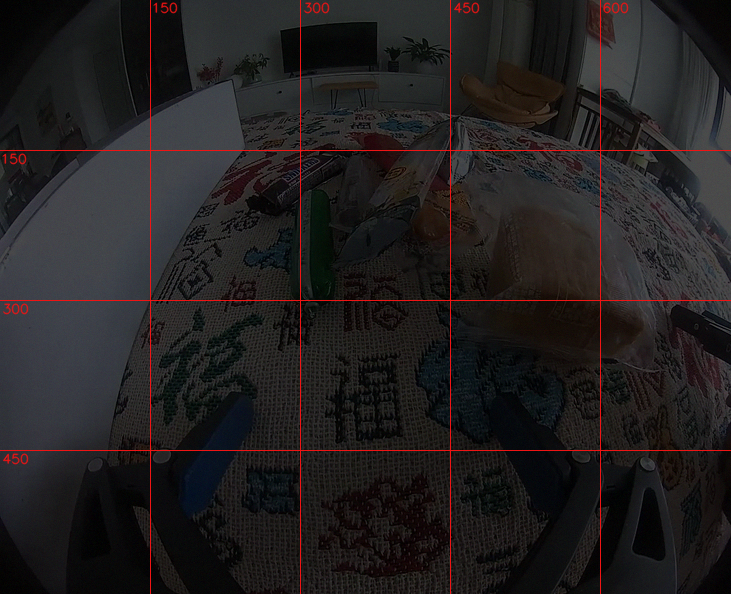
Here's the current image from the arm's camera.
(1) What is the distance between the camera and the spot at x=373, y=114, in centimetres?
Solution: 36.4 cm from the camera.
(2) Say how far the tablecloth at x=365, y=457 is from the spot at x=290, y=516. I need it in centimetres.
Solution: About 3.8 cm.
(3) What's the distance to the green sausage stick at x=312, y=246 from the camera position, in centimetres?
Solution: 13.6 cm, roughly.
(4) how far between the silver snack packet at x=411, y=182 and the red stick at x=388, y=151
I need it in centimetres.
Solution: Approximately 11.0 cm.
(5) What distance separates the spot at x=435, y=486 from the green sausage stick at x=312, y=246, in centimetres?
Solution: That's roughly 12.1 cm.
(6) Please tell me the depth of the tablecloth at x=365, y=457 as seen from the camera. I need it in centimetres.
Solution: Its depth is about 9.8 cm.
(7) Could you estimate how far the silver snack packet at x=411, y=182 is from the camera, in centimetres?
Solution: Maybe 13.1 cm.
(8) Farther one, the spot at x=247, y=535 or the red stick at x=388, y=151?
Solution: The red stick at x=388, y=151, it's more distant.
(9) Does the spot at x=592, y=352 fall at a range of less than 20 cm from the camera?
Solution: yes
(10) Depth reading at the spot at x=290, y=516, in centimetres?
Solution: About 8.3 cm from the camera.
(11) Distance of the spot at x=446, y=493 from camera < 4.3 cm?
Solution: no
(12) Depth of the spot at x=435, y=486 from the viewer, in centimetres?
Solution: Around 9.1 cm.
